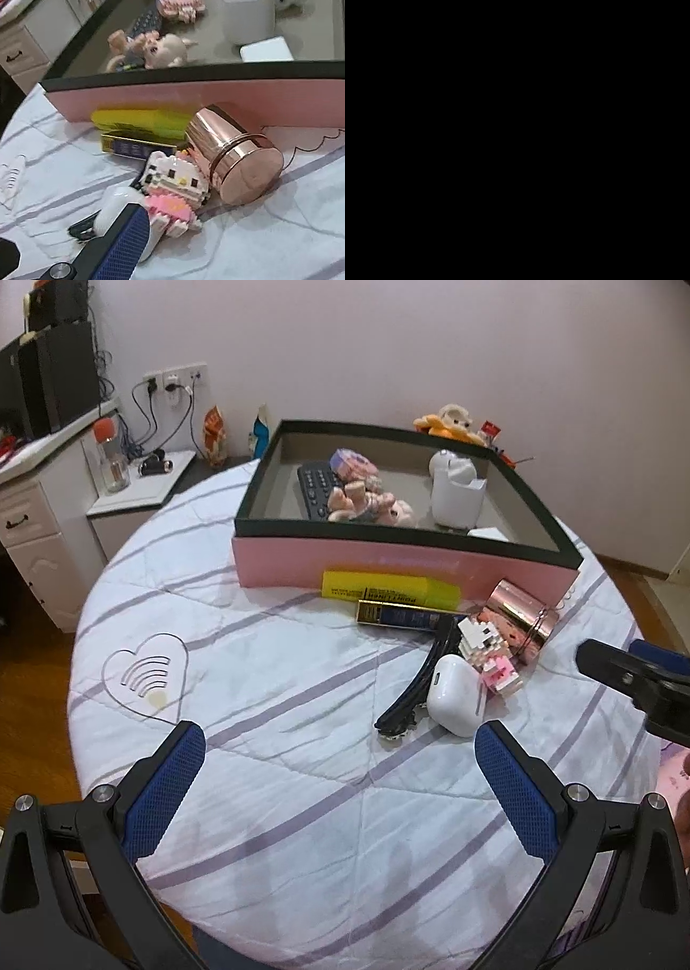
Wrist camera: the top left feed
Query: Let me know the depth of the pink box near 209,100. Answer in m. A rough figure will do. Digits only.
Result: 0.21
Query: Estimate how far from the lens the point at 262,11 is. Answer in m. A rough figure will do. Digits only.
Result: 0.24
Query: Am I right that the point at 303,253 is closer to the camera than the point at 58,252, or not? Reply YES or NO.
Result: YES
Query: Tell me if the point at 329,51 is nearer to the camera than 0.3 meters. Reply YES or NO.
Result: YES
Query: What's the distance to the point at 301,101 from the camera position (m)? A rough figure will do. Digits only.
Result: 0.18
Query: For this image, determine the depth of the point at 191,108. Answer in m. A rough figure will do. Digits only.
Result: 0.23
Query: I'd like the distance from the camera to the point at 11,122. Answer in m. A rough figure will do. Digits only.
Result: 0.39
